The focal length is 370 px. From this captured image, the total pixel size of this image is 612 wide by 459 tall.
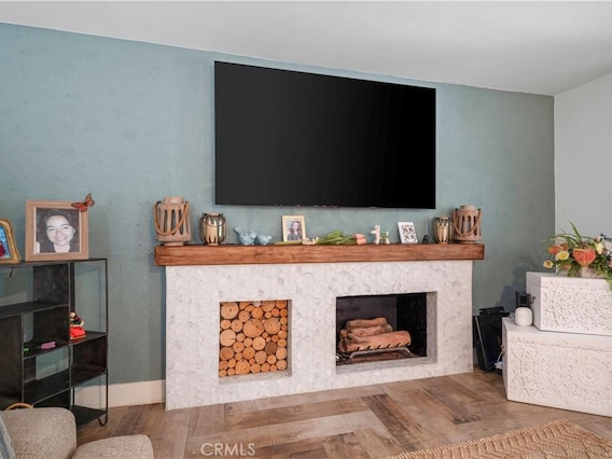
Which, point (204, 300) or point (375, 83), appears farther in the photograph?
point (375, 83)

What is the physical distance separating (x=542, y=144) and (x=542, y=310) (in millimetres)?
1757

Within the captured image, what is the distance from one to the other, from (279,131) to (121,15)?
1.17 meters

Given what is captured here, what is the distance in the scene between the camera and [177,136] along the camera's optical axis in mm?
2644

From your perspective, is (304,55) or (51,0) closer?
(51,0)

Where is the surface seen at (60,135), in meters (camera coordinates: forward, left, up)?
(2.47, 1.57, 0.61)

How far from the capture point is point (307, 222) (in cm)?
288

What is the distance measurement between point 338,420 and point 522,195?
259 cm

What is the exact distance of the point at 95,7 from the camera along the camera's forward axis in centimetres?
218

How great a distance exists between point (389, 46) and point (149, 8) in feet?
5.01

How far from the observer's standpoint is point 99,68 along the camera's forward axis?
99.2 inches

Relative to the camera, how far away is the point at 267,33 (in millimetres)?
2432

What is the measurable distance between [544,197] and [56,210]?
12.7 ft

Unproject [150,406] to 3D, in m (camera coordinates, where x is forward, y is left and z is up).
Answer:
(2.53, 1.03, -1.18)

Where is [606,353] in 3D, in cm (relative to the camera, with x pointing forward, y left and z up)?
(225, -187, -77)

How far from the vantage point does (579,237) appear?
2.52 m

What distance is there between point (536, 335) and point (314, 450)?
64.1 inches

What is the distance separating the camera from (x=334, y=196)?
2.89m

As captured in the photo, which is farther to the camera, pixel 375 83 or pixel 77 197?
pixel 375 83

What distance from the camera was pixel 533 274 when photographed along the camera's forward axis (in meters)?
2.66

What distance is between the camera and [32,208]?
6.85ft
